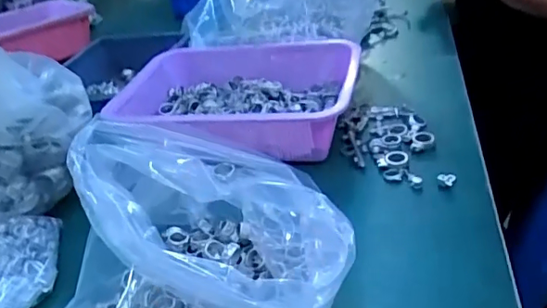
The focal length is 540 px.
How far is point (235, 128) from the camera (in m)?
0.65
